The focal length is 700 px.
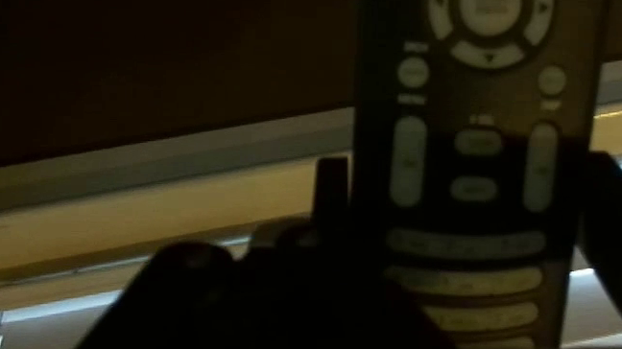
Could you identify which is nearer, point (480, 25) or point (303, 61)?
point (480, 25)

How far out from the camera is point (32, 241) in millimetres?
487

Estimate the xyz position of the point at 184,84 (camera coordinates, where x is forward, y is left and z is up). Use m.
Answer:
(0.484, 0.087, 0.062)

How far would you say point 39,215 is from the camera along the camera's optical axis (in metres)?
0.47

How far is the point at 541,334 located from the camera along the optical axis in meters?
0.15

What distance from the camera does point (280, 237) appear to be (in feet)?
0.41

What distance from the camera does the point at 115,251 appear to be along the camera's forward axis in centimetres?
50.4

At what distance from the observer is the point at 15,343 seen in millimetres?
501

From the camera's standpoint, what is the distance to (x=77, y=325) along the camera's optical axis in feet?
1.65

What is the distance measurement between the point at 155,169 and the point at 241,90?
0.259ft

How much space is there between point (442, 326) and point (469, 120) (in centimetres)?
4.4

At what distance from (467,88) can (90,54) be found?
38.6cm

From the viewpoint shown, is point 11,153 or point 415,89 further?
point 11,153

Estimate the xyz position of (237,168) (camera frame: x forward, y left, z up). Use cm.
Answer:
(47.5, 4.9, 0.5)

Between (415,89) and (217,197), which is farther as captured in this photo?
(217,197)

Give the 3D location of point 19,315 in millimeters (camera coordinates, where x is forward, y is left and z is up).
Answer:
(506, 201, -97)

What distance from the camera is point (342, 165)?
0.508 feet

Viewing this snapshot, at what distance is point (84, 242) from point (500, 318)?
397 mm

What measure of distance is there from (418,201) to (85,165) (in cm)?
39.0

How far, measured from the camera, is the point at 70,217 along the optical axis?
1.562 feet

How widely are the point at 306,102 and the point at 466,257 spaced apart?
1.189 feet
